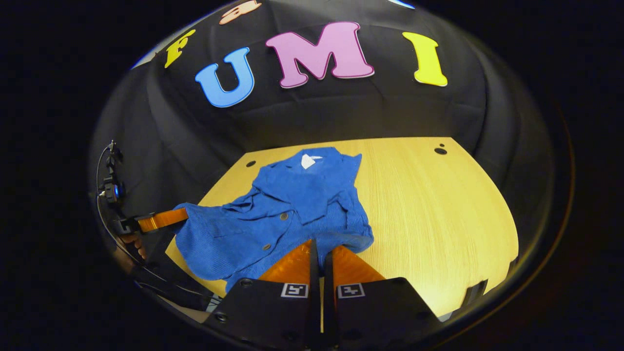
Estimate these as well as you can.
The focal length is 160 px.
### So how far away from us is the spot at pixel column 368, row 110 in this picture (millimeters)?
545 millimeters.

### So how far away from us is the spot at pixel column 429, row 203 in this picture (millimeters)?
303 millimeters.

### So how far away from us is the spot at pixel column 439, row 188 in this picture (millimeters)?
325 millimeters.

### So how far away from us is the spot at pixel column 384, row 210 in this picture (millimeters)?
329 millimeters.

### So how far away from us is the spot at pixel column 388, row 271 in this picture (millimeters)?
210 millimeters.

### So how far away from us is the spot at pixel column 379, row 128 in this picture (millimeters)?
601 millimeters.

